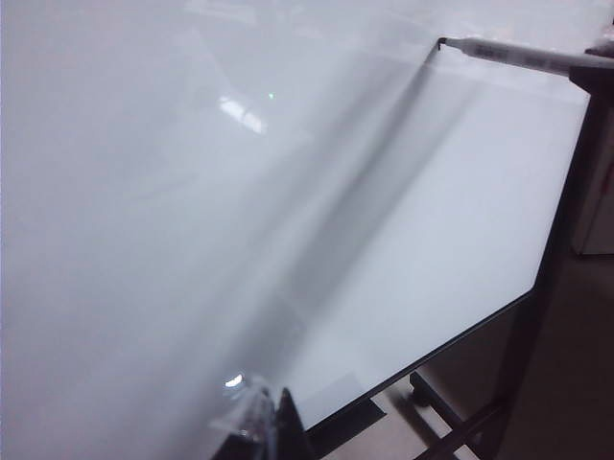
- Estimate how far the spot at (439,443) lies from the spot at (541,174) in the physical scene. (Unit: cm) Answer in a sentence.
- The spot at (541,174) and the spot at (439,443) are 58.4 centimeters apart.
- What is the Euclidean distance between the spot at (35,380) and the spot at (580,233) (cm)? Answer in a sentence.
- Going straight from the spot at (35,380) to the spot at (580,233) covers 176.2 centimeters.
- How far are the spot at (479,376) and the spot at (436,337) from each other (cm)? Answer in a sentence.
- Measured point to point, the spot at (479,376) and the spot at (436,337) are 83.3 centimeters apart.
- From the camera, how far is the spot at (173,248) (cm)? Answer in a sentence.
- The spot at (173,248) has a depth from the camera of 31.3 centimeters.
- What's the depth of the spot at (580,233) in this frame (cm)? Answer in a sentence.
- Relative to the camera, the spot at (580,233) sits at a depth of 161.5 centimeters.
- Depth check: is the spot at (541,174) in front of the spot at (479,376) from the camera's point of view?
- yes
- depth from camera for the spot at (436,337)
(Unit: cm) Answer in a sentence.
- The z-distance from the camera to the spot at (436,337) is 58.7 centimeters.
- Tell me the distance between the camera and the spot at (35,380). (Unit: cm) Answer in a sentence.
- The camera is separated from the spot at (35,380) by 30.6 centimeters.
